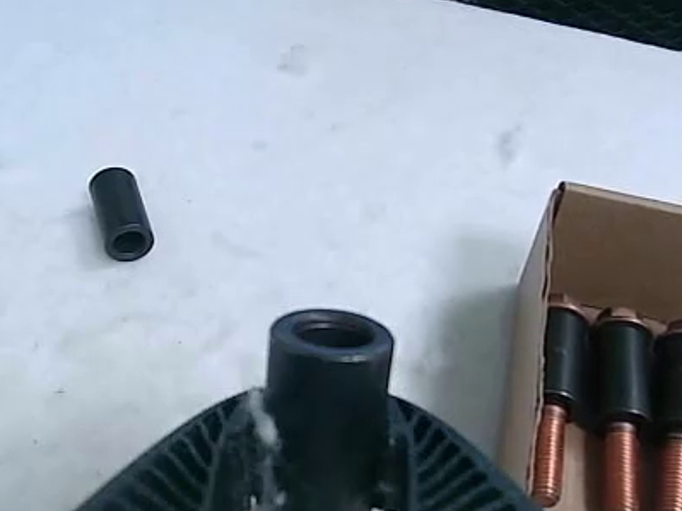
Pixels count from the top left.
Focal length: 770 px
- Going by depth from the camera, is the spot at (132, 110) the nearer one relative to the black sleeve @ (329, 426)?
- nope
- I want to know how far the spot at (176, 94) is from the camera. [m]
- 0.352 m
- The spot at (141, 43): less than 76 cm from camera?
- yep
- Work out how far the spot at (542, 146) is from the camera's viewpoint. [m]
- 0.352 m
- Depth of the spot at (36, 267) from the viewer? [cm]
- 27.5 cm
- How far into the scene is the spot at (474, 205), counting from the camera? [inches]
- 12.6 in
